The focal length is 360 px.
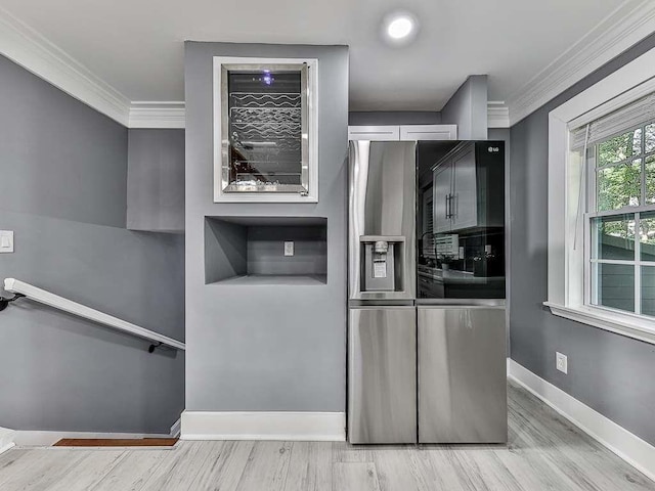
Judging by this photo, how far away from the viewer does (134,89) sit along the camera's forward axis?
2830mm

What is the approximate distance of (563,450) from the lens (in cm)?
201

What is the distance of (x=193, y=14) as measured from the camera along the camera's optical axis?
74.0 inches

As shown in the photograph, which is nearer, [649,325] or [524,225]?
[649,325]

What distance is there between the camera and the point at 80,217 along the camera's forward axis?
2.61 meters

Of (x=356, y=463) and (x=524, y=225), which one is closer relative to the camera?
(x=356, y=463)

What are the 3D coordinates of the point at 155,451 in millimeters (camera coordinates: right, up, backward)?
(-970, -1160, -2004)

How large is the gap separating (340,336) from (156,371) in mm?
2198

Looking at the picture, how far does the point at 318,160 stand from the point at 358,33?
2.43 feet

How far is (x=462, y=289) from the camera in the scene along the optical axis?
2049 mm

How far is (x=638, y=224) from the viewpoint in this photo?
79.4 inches

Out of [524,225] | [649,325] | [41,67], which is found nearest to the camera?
[649,325]

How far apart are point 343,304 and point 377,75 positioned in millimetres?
1634

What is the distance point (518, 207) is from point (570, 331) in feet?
3.65

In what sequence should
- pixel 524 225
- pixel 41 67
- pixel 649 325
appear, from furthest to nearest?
pixel 524 225 → pixel 41 67 → pixel 649 325

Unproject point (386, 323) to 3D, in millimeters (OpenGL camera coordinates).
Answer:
(339, -451, -2051)

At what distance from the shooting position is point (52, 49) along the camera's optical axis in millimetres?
2205

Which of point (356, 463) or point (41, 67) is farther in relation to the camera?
point (41, 67)

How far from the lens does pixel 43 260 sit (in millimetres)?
2287

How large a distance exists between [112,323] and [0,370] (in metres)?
0.65

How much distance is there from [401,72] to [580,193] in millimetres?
1474

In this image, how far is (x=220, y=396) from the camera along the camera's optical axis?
215 cm

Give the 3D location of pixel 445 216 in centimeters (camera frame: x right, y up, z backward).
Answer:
(67, 17, -202)
